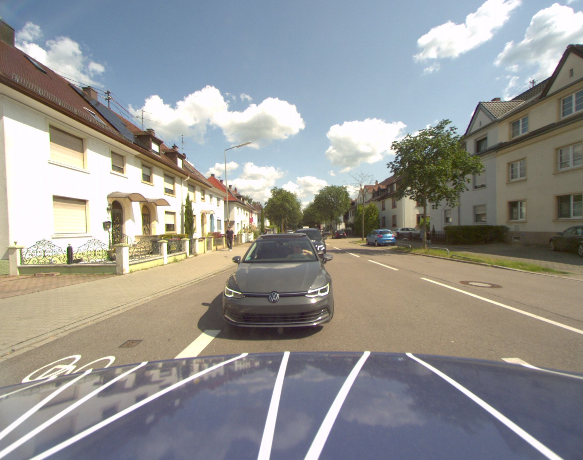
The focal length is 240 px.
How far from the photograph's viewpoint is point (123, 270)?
7.75m

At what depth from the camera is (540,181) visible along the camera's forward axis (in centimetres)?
1614

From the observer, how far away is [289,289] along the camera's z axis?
3.50m

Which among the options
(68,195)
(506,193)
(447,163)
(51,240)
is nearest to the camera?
(51,240)

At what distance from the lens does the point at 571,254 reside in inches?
486

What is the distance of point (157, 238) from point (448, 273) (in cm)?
1476

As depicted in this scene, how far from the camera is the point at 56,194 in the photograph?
30.9 ft

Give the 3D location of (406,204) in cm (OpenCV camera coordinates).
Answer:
(1711, -375, 3592)

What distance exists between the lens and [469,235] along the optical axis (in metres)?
18.6

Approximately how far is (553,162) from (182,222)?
26.6 meters

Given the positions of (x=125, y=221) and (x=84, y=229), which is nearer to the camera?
(x=84, y=229)

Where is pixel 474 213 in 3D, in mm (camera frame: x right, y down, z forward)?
(16586, -1508, 21948)

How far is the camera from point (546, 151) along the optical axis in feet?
51.6

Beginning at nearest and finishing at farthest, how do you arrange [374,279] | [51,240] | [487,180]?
[374,279]
[51,240]
[487,180]

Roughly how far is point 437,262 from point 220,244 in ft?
46.1

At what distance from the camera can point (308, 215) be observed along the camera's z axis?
6458 centimetres

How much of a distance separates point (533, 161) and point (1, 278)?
28284 millimetres

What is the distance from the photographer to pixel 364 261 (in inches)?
472

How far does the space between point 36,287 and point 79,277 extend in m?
1.04

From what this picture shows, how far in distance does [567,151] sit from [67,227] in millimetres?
27835

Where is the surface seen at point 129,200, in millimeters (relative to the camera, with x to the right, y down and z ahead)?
(-9391, -1713, 13544)

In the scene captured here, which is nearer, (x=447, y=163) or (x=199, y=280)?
(x=199, y=280)

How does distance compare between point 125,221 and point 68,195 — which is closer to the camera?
point 68,195
